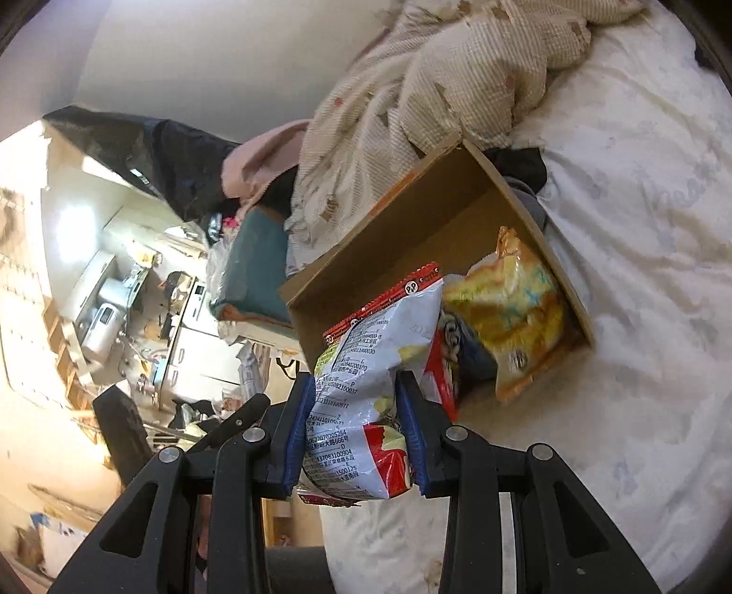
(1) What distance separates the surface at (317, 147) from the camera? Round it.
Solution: Roughly 0.66 m.
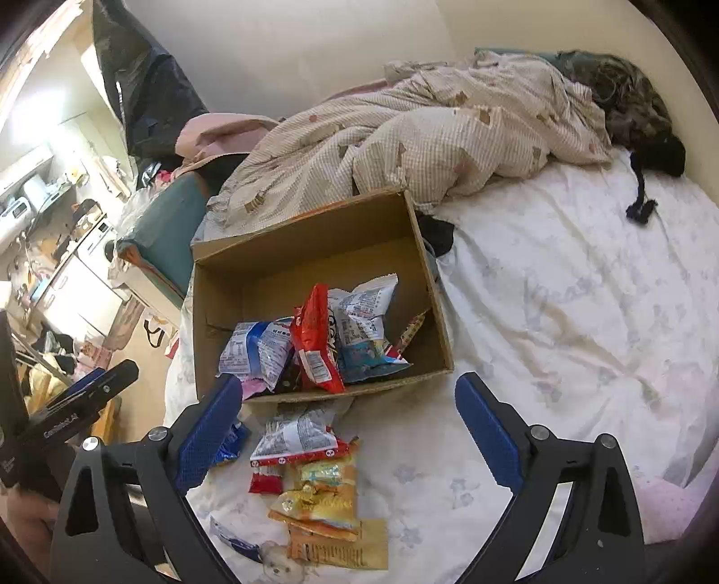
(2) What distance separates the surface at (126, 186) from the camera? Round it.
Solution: Roughly 2.17 m.
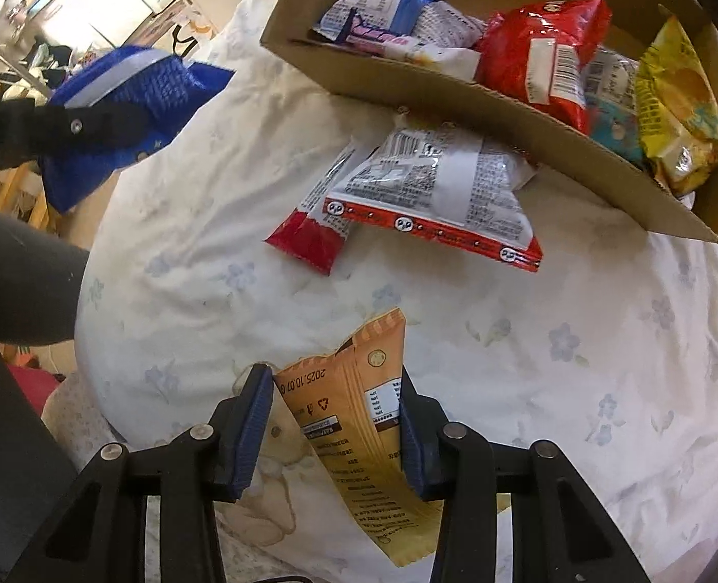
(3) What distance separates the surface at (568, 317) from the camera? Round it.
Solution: Roughly 0.16 m.
